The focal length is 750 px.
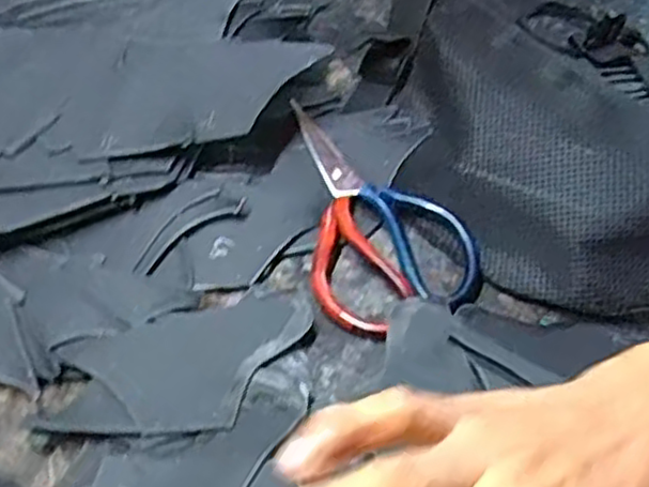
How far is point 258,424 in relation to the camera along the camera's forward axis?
410 millimetres

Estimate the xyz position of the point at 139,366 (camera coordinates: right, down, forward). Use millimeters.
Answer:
(-107, 71, 446)

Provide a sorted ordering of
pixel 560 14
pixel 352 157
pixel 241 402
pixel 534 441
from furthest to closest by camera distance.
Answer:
pixel 560 14, pixel 352 157, pixel 241 402, pixel 534 441

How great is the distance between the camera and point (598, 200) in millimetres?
445

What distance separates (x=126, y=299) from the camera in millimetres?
474

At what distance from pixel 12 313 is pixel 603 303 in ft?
1.170

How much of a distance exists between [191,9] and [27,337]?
0.247 m

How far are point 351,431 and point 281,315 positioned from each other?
0.246 metres

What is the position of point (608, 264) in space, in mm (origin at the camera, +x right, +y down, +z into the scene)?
(170, 13, 440)

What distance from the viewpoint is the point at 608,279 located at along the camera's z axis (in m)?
0.441

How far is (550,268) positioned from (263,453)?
7.96 inches

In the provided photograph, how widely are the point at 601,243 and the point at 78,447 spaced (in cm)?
32.1

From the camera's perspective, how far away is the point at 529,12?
0.697m

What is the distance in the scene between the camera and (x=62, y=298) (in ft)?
1.565

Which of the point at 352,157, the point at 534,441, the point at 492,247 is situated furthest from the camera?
the point at 352,157

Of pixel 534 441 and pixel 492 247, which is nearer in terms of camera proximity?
pixel 534 441

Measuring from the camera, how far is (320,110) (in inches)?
23.38

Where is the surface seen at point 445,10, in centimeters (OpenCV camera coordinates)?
(8.8, -17.0, 54.6)

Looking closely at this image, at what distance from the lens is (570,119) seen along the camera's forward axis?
46.5 cm

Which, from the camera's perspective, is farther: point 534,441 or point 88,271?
point 88,271

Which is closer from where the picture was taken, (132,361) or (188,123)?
(132,361)

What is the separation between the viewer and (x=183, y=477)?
1.294 ft

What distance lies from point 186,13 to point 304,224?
16.9 cm
